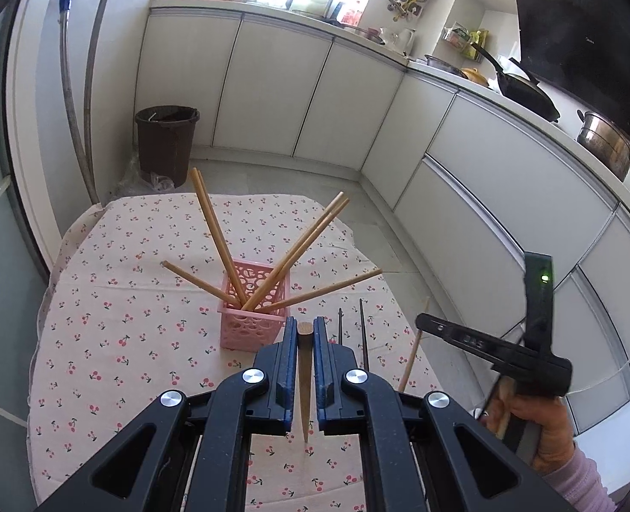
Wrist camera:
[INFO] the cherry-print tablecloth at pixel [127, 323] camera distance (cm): 28
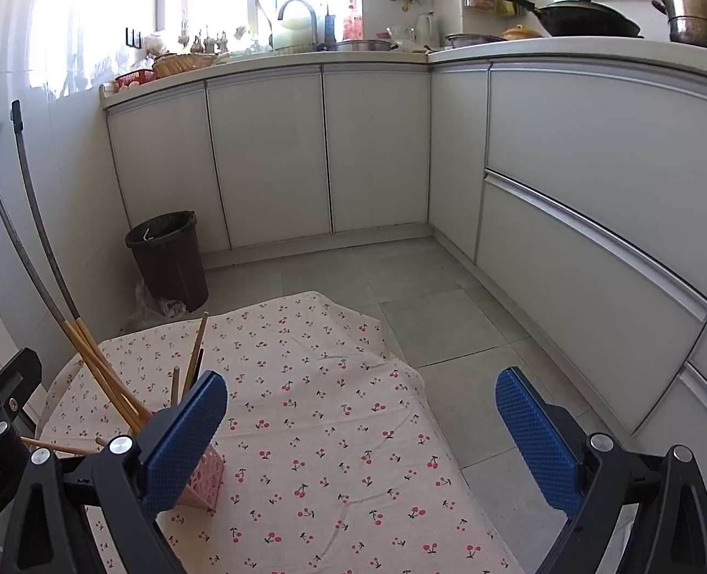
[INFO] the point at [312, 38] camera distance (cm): 120
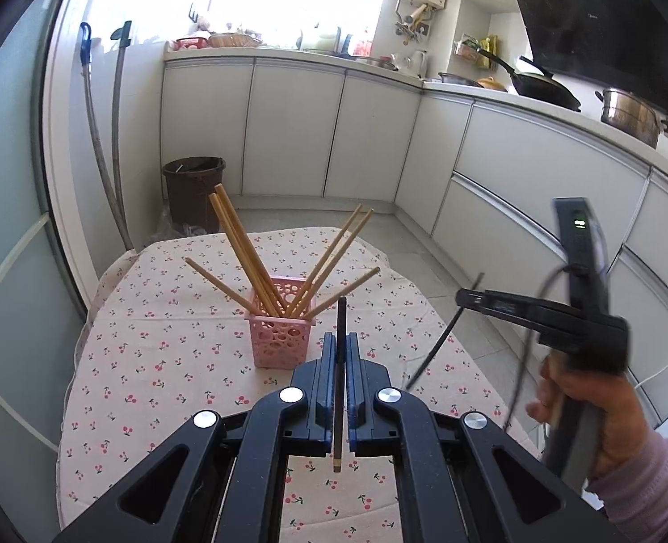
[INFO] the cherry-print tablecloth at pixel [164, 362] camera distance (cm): 31
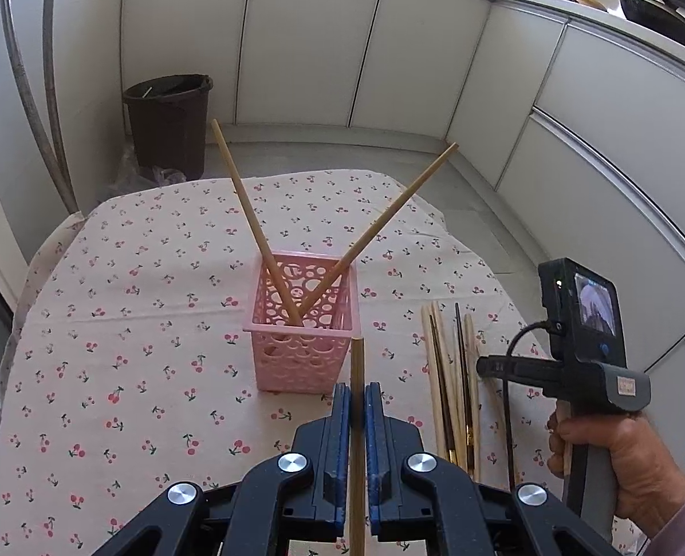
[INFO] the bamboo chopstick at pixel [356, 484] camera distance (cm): 11
